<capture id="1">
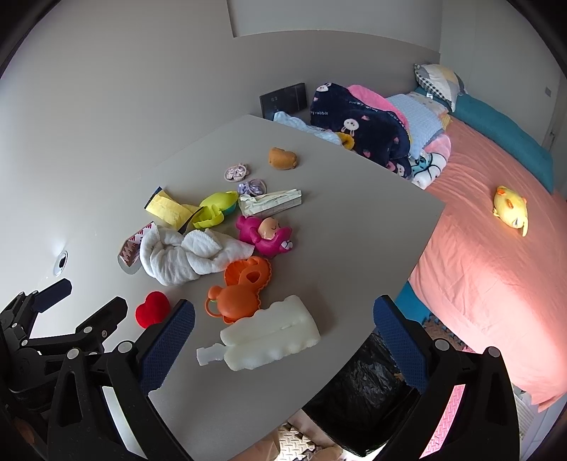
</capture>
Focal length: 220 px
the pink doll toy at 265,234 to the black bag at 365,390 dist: 80.0 cm
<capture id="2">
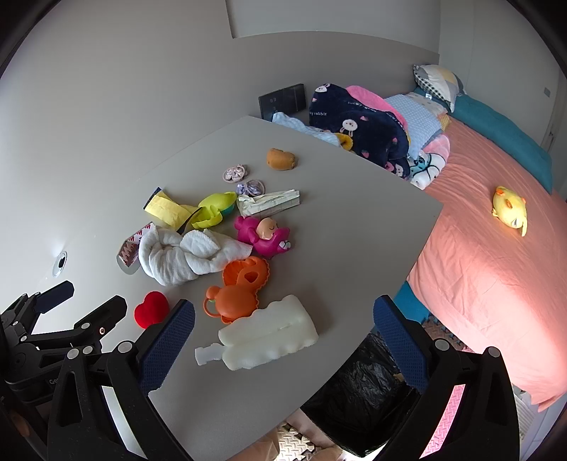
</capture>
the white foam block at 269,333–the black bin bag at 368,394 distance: 79.9 cm
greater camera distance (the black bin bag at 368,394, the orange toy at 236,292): the black bin bag
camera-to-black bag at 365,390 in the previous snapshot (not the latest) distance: 64.7 cm
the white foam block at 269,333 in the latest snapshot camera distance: 17.6 cm
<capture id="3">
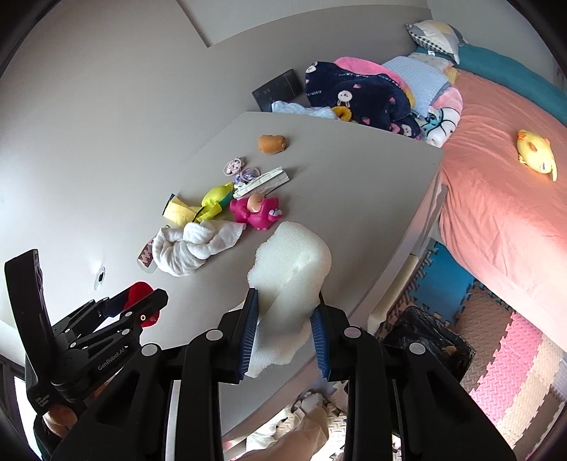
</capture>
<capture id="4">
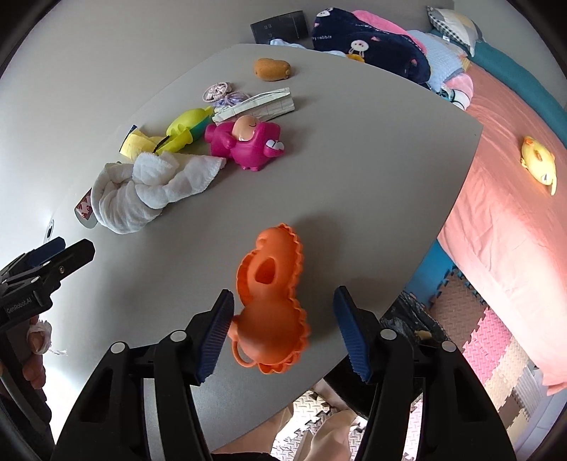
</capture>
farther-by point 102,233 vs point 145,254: 2.6 cm
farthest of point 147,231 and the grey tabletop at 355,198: point 147,231
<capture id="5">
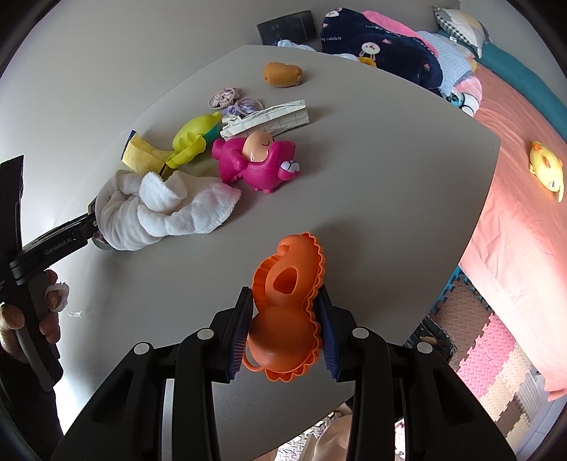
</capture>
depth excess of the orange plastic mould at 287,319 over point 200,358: 3.4 cm
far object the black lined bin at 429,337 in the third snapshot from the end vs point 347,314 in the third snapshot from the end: the black lined bin at 429,337 in the third snapshot from the end
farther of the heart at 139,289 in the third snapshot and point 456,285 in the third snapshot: point 456,285 in the third snapshot
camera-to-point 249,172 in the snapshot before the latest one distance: 16.9 cm
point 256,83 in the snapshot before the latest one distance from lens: 22.8 cm
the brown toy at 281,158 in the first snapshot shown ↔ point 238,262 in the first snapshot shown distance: 17.9 cm
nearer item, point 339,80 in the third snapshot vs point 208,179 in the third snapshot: point 208,179 in the third snapshot
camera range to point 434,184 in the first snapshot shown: 65.9 cm
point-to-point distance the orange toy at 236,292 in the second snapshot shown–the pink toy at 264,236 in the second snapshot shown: 6.4 cm
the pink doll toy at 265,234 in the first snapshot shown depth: 22.6 cm
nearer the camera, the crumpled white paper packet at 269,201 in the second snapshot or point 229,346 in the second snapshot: point 229,346 in the second snapshot
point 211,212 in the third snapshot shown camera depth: 28.1 cm
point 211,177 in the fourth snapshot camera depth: 15.7 cm
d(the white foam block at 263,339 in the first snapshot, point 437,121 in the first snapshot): 110.2 cm
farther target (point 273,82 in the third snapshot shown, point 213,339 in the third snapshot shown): point 273,82 in the third snapshot shown
